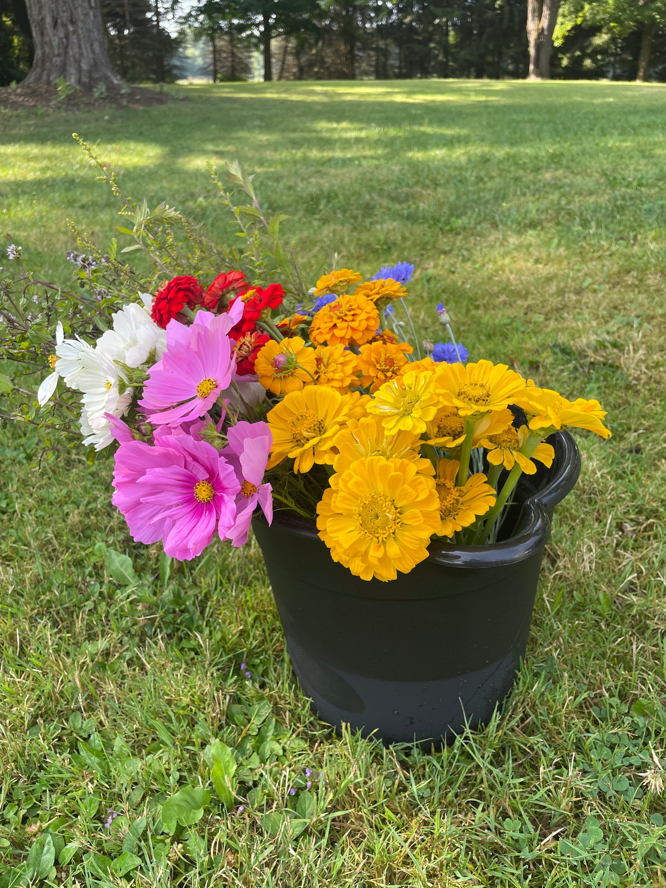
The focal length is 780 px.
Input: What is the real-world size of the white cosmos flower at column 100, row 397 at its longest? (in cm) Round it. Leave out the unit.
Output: 8
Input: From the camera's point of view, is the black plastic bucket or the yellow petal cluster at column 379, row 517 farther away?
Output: black plastic bucket
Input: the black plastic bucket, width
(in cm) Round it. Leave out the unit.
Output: 23
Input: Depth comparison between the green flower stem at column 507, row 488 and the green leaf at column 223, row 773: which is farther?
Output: green leaf
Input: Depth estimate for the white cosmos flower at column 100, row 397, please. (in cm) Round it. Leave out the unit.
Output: 62
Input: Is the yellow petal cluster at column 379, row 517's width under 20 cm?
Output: Yes
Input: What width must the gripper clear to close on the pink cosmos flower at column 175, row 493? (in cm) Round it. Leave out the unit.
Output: 10
